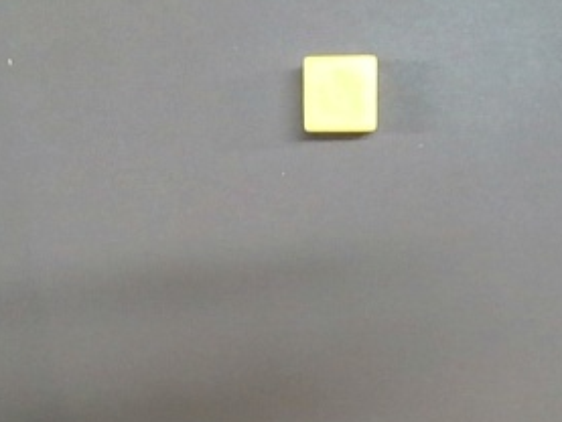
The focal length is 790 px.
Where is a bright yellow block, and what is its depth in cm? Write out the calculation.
Pixel: (337, 84)
Edge pixels: (339, 55), (339, 132)
Size in the image = 132 - 55 = 77 px
Actual size ~ 5.1 cm
Depth = focal length * actual size / size in the image = 790 * 5.1 / 77 = 52.3 cm
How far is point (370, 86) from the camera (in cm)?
53.5
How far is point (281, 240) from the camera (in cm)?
60.3
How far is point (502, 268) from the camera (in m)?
0.601
